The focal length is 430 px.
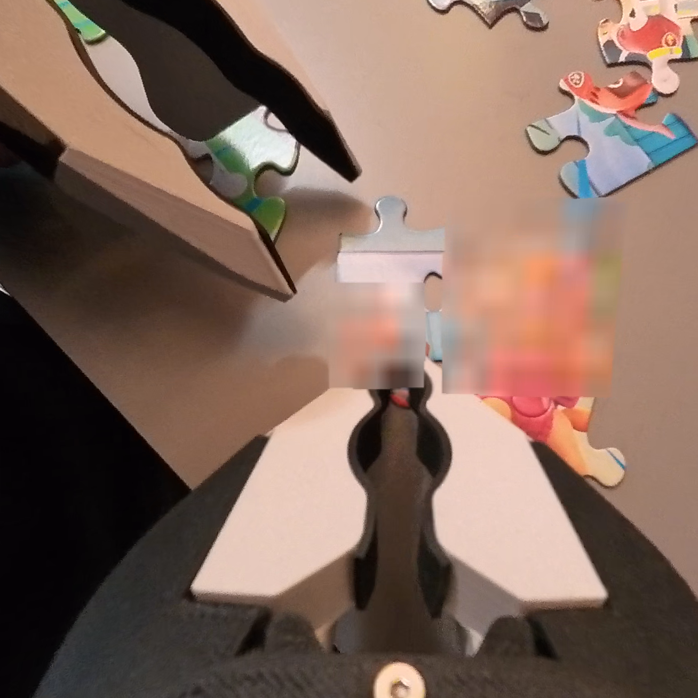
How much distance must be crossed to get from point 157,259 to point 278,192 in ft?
0.179

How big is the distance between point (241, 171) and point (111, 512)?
0.144 metres

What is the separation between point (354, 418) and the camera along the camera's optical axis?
100 mm

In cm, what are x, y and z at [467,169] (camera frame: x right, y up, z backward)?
(5.1, 7.3, -18.3)

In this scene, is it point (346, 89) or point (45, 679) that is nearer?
point (45, 679)

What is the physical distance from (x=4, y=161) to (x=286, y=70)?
107 millimetres

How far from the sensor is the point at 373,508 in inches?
2.97

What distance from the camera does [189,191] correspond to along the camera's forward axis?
12.4 centimetres

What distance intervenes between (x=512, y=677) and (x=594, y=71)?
0.237 metres

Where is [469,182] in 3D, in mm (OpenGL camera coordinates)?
(52, 68, -181)

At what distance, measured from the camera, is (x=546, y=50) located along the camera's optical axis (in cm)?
19.8

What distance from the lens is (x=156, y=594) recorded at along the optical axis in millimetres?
64

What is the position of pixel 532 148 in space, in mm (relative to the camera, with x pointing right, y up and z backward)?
(79, 83, -183)

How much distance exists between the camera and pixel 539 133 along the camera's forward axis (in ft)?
0.600

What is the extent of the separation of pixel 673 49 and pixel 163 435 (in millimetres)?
270

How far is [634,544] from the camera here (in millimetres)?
63

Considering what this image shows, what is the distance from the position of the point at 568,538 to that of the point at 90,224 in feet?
0.667

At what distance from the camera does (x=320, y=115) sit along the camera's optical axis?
0.512ft

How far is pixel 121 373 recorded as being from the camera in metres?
0.171
